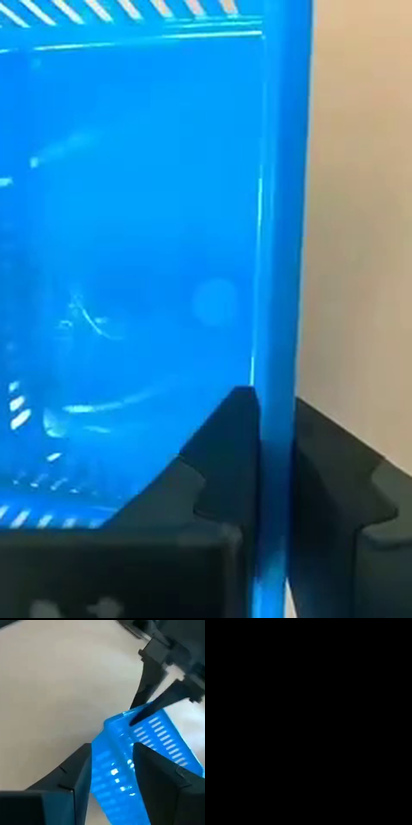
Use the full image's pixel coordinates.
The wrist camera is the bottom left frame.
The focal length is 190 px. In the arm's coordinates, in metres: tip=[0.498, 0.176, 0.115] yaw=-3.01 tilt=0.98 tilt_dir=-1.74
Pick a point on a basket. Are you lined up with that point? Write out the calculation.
Basket: at (158, 743)
Where the gripper would land if lowered straight down: (66, 792)
Error right in the image ≈ 0.072 m
Error up in the image ≈ 0.042 m
Image right, in the arm's axes = (cos(yaw), sin(yaw)) = (cos(-3.01), sin(-3.01)) = (-0.991, -0.131)
Image up, in the arm's axes = (-sin(yaw), cos(yaw)) = (0.131, -0.991)
Move = error right × image right + error up × image up = 0.072 × (-0.991, -0.131) + 0.042 × (0.131, -0.991) = (-0.066, -0.051) m
Target = tip + move = (0.498, 0.176) + (-0.066, -0.051) = (0.432, 0.125) m
Length of the move = √((-0.066)² + (-0.051)²) = 0.083 m
Lined up (within 0.02 m)? 0.083 ≥ 0.02, so no
